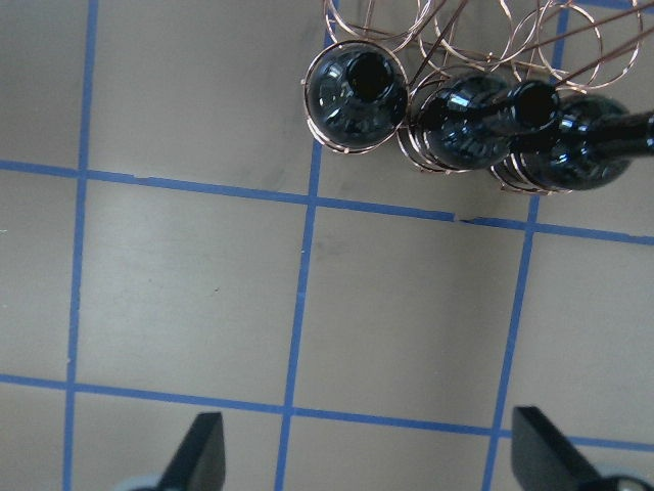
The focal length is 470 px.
* **nearest pick (the surface at column 287, row 461, the surface at column 343, row 25):** the surface at column 343, row 25
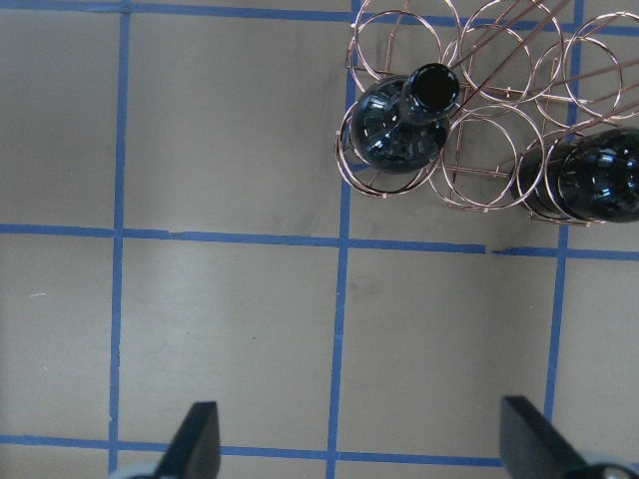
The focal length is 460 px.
* **nearest pick (the surface at column 478, row 288, the surface at column 605, row 174):** the surface at column 605, row 174
